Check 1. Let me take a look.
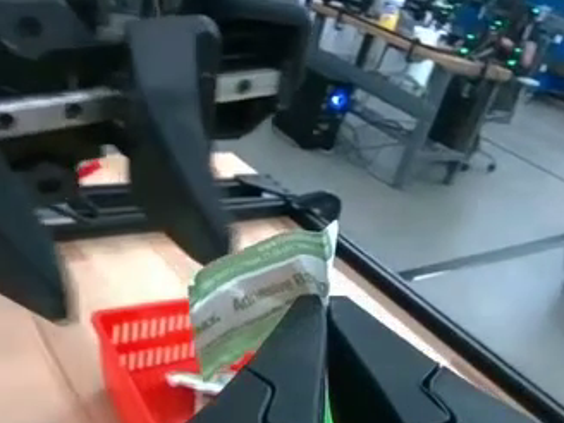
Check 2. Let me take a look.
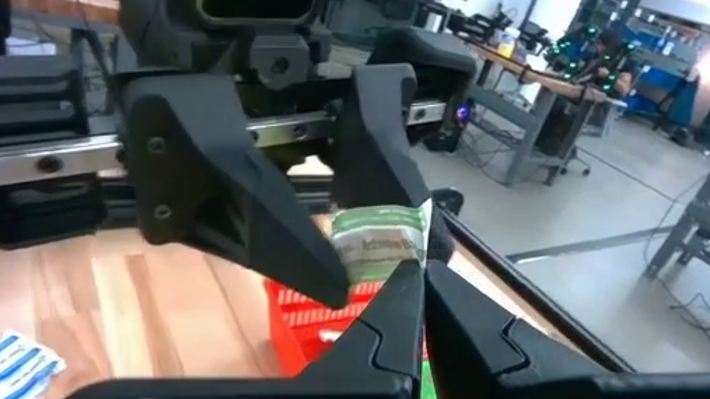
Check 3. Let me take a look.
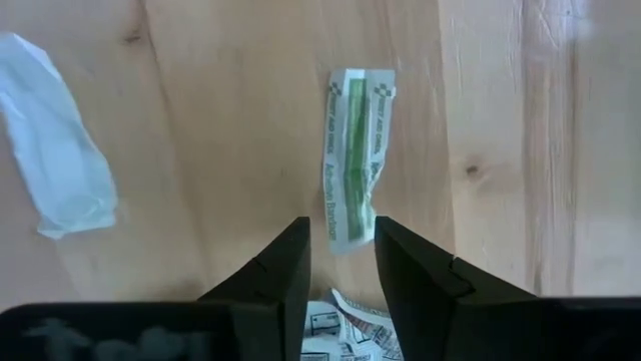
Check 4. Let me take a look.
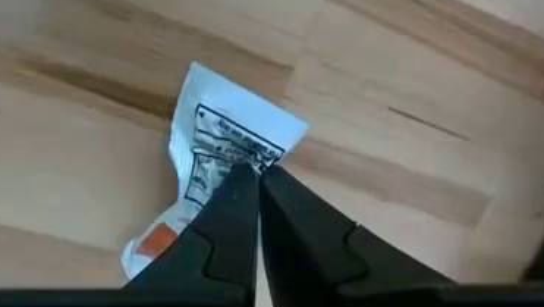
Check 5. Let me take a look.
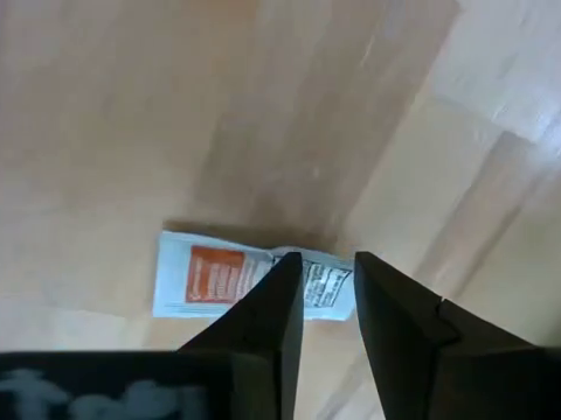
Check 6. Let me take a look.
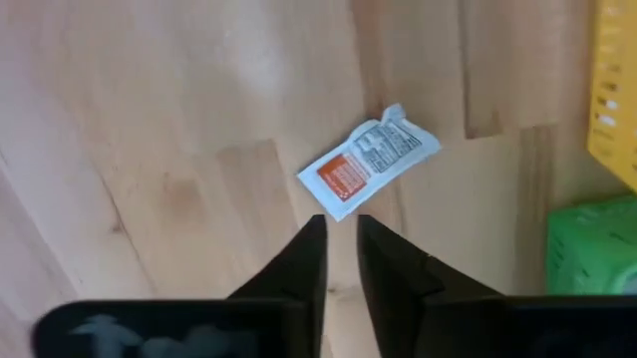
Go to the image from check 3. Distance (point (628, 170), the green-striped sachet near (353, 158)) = 0.12 meters
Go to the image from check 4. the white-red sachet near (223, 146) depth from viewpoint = 0.11 meters
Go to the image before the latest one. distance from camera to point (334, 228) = 0.11 meters
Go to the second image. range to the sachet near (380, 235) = 0.11 meters
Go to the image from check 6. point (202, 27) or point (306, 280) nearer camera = Point (306, 280)
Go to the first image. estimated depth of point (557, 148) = 4.90 meters
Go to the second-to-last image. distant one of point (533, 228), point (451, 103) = Point (533, 228)
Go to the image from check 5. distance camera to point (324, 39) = 0.09 meters
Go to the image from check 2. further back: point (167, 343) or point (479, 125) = Point (479, 125)
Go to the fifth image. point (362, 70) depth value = 0.09 meters
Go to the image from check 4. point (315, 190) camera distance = 0.12 meters
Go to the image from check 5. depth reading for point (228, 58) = 0.09 meters
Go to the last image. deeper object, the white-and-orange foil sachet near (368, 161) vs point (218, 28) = The white-and-orange foil sachet near (368, 161)
